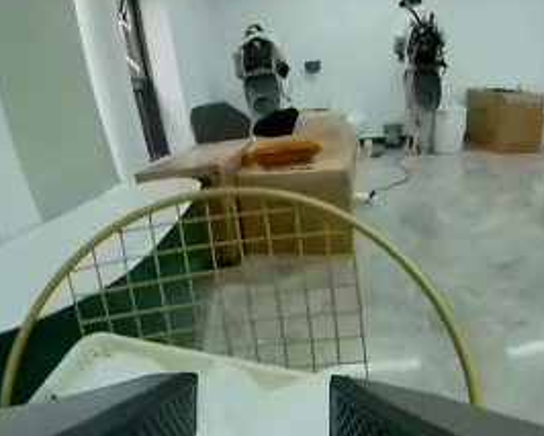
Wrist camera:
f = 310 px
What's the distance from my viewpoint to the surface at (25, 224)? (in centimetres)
~92.3cm

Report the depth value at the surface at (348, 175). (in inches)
~54.7in

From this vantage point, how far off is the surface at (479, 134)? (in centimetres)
~292.9cm

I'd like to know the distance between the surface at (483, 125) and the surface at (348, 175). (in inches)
~97.6in

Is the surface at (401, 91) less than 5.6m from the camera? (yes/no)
yes

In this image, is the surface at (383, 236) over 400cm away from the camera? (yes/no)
no

